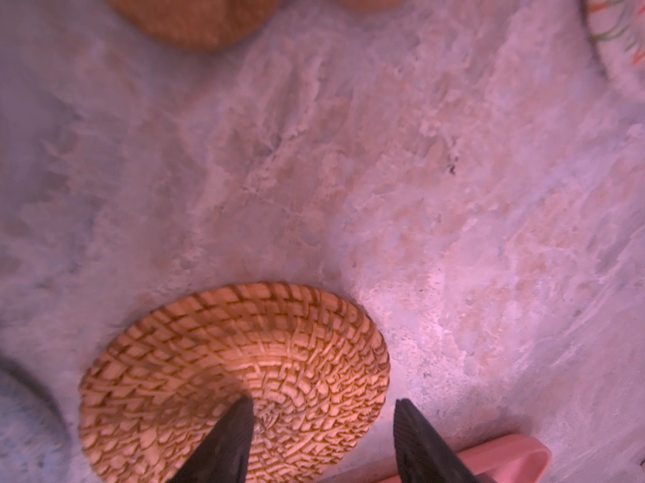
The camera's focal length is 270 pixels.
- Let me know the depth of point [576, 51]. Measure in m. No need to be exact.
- About 0.08 m.
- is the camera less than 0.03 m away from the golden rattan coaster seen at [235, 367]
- No.
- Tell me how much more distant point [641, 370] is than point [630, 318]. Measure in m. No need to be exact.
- About 0.04 m.
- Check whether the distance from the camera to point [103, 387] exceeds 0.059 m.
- Yes.
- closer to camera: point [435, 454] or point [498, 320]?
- Point [435, 454].
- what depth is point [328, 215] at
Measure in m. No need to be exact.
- About 0.08 m.
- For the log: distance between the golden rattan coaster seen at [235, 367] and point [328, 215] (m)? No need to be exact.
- About 0.05 m.
